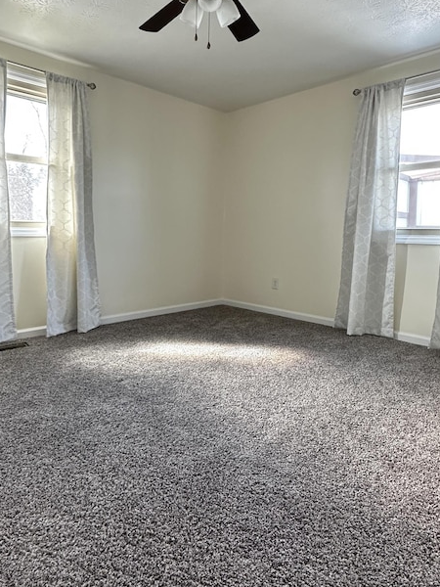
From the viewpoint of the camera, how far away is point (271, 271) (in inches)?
181

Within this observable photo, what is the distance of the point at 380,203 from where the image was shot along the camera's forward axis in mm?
3533

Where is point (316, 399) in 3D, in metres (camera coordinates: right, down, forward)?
(0.52, 0.57, 2.27)

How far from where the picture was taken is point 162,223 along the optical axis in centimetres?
429

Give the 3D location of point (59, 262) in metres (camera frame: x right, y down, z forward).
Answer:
(-1.42, -0.28, 3.31)

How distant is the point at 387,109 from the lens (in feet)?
11.3

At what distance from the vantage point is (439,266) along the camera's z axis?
10.9 feet

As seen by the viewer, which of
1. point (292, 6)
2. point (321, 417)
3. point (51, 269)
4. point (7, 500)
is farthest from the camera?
point (51, 269)

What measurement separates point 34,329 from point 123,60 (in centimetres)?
252

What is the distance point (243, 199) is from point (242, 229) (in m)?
0.37

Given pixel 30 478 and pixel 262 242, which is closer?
pixel 30 478

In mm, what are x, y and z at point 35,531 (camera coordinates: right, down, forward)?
(-556, 707, 1197)

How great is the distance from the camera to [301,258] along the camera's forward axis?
4.30 m

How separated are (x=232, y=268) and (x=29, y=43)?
322 cm

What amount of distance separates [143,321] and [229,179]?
7.03ft

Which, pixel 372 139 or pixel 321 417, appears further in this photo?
pixel 372 139

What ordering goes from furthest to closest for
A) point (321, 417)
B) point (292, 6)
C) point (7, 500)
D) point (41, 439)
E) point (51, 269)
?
point (51, 269) > point (292, 6) > point (321, 417) > point (41, 439) > point (7, 500)

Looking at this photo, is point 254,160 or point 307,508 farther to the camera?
point 254,160

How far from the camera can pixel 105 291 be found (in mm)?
3828

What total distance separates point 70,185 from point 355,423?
2837 millimetres

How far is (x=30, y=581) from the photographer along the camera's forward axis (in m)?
1.03

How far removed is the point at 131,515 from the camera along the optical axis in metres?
1.29

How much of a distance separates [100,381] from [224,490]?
47.9 inches
